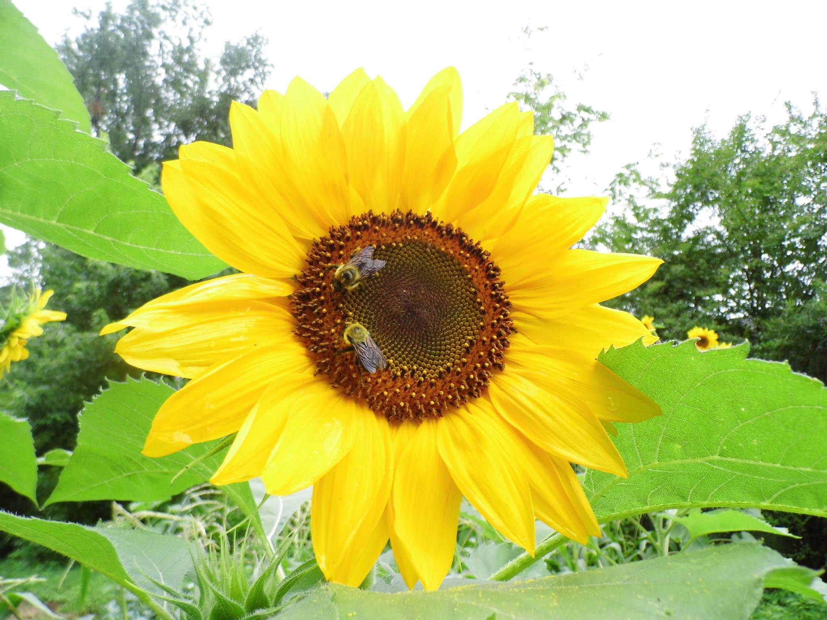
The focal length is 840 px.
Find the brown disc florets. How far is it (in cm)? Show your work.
Pixel: (405, 314)
Endpoints: (307, 253), (501, 369)
Span in pixels = √((501 − 307)² + (369 − 253)²) = 226 px
True span ≈ 7.0 cm
Depth = focal length × true span / span in pixels = 840 × 7.0 / 226 = 26.0 cm
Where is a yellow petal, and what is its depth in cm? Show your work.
Pixel: (202, 295)
Endpoints: (100, 331), (290, 282)
Span in pixels = √((290 − 100)² + (331 − 282)²) = 196 px
True span ≈ 5.0 cm
Depth = focal length × true span / span in pixels = 840 × 5.0 / 196 = 21.4 cm
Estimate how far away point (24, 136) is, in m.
0.195
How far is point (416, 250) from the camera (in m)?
0.270
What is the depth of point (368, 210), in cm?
25.4
